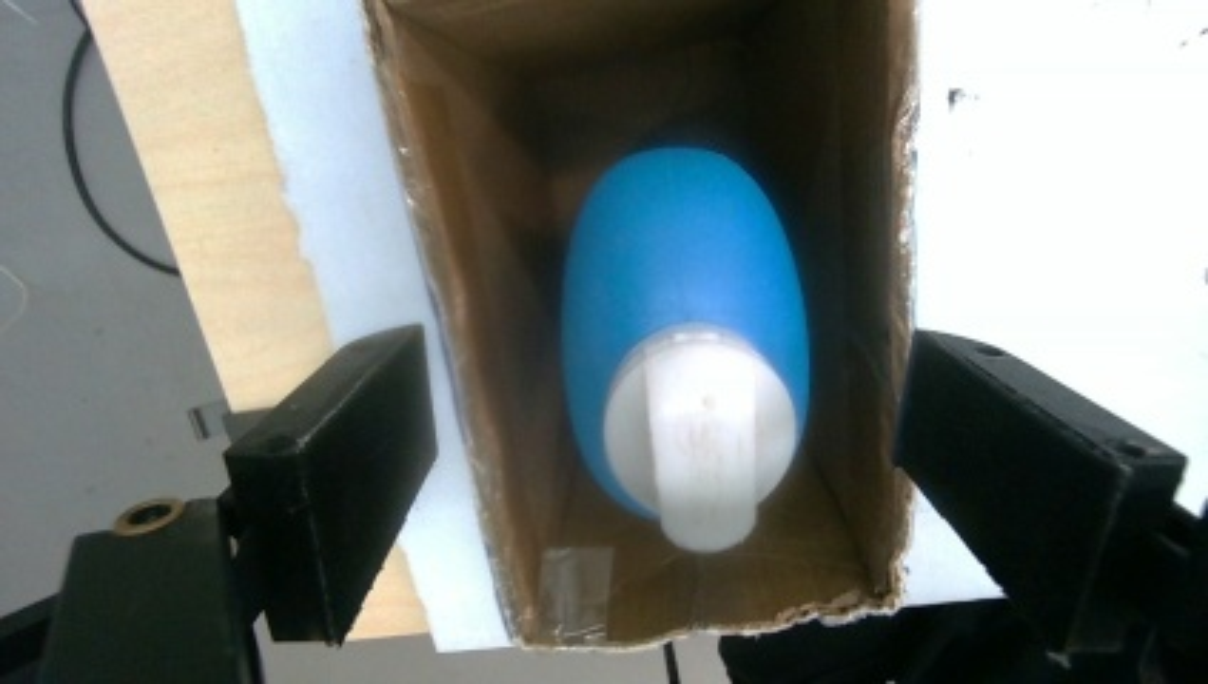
Operator: What does the blue bottle measure across? Give it in inches. A rough figure will do. Digits only.
Robot: 2
Operator: Report the depth value at the blue bottle. Give it in inches. A rough figure will do. Digits only.
Robot: 5
Operator: Need depth of the white cap from the camera. Give it in inches. A rough figure will do. Digits only.
Robot: 4
